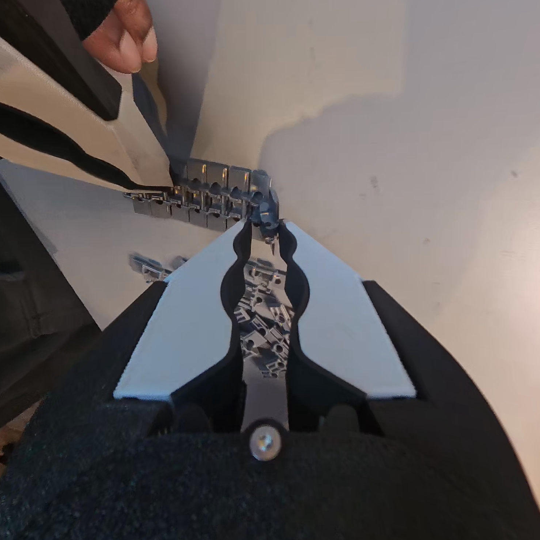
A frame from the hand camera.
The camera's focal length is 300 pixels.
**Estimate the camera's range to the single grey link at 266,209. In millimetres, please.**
149

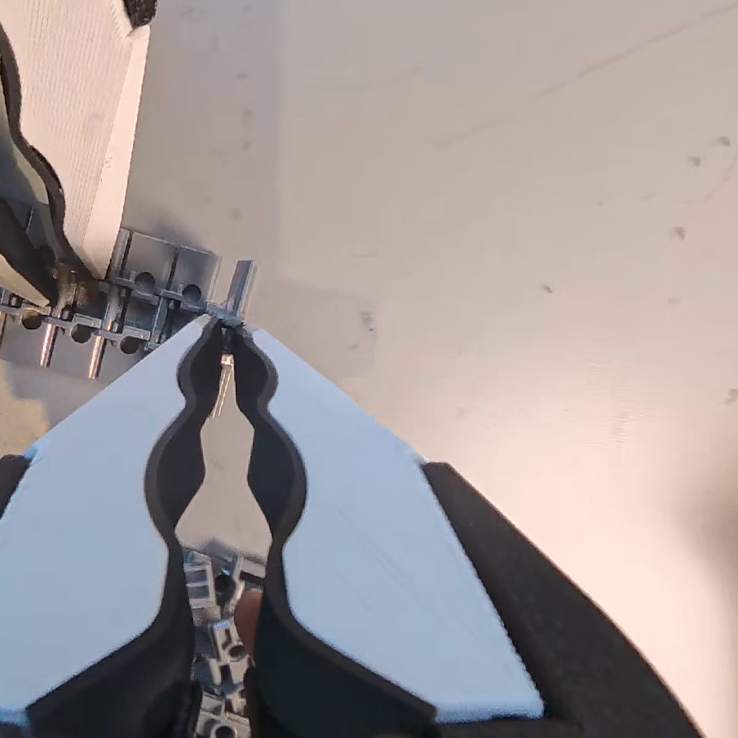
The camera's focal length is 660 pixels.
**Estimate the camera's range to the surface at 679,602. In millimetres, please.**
235

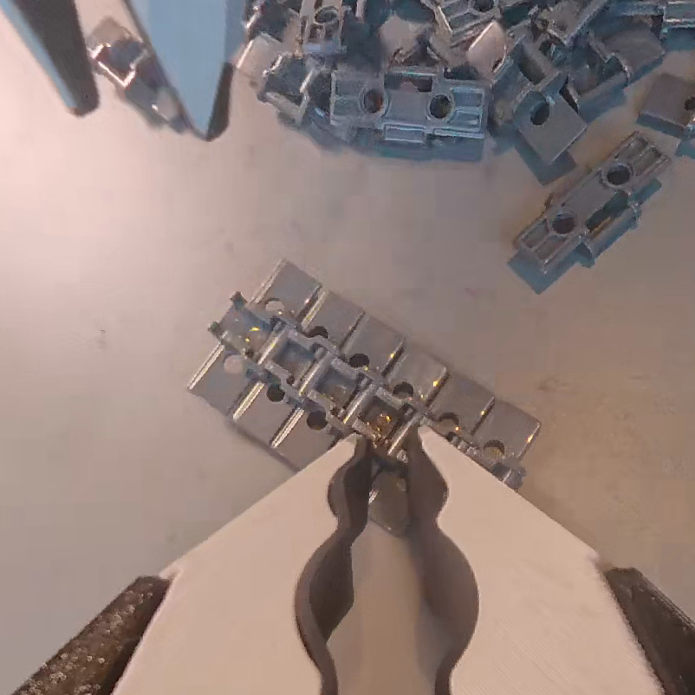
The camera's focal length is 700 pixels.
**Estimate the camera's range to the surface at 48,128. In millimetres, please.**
215

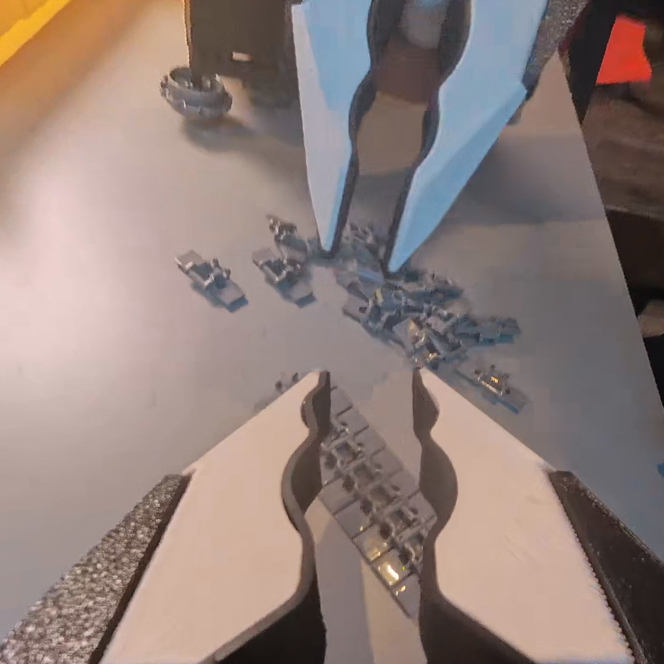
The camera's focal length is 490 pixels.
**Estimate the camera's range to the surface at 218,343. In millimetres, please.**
238

